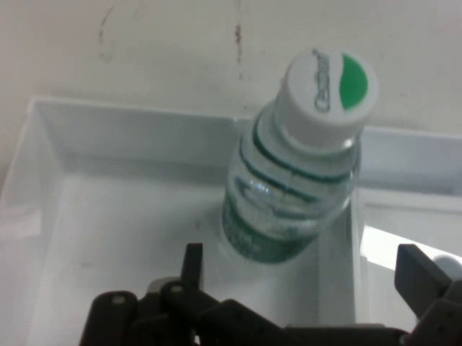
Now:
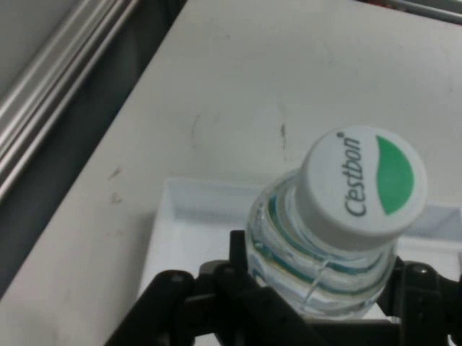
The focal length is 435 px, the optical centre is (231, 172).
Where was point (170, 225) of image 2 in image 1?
[51, 181]
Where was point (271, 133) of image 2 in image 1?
[222, 39]
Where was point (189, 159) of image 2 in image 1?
[94, 76]
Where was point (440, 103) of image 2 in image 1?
[460, 1]
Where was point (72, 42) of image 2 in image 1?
out of view
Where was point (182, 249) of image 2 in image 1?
[79, 216]
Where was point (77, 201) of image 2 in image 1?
out of view
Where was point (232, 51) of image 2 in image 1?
out of view
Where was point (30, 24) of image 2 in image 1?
out of view
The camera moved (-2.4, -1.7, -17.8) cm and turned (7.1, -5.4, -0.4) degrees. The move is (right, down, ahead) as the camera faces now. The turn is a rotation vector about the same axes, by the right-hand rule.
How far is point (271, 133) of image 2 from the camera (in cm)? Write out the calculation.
Match in image 1: (222, 39)
Lens distortion: small
With the camera's turn undone = (222, 39) rotated by (-7.1, 5.4, 0.4) degrees = (263, 96)
Disparity in y = 96 - 133 = -37 px
Pixels from centre = 96 - 172 = -76 px
Depth = (focal length * move down - pixels from centre * move ahead) / disparity = (435 * (-1.7) - (-76) * (-17.8)) / (-37) = (-739.5 - 1352.8) / (-37) = -2092.3 / (-37) = 56.5 cm
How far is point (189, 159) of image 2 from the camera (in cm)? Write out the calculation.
Match in image 1: (94, 76)
Lens distortion: small
With the camera's turn undone = (94, 76) rotated by (-7.1, 5.4, 0.4) degrees = (141, 132)
Disparity in x = 141 - 189 = -48 px
Pixels from centre = 141 - 231 = -90 px
Depth = (focal length * move right - pixels from centre * move ahead) / disparity = (435 * (-2.4) - (-90) * (-17.8)) / (-48) = (-1044 - 1602) / (-48) = -2646 / (-48) = 55.1 cm
